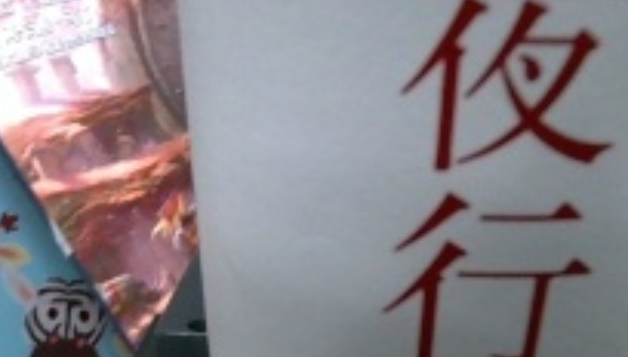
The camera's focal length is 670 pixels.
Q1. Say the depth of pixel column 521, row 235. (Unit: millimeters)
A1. I'd estimate 50 millimeters.

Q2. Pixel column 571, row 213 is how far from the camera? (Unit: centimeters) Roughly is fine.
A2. Close to 5 centimeters.

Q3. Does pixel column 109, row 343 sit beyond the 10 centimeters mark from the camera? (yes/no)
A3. yes

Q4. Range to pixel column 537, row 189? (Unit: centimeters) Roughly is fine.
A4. It's roughly 5 centimeters from the lens.

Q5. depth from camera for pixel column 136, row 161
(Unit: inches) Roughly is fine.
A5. I'd estimate 10 inches.

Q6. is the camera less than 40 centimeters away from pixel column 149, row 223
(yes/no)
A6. yes

